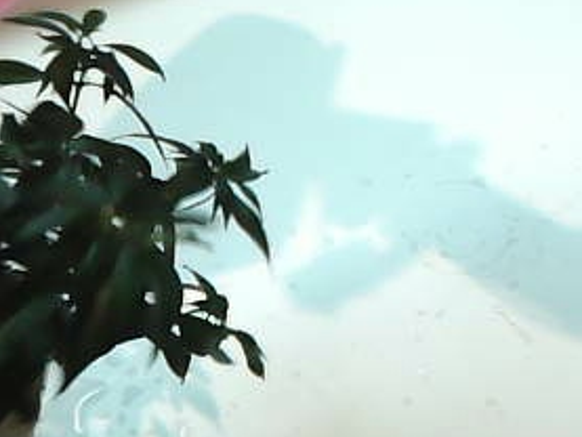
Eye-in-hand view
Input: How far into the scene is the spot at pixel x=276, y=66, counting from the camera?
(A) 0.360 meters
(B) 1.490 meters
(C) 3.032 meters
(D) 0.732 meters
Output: D
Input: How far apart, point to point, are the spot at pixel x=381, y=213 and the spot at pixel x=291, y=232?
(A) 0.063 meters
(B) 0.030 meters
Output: A
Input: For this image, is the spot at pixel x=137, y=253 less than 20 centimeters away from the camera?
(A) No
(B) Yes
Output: A
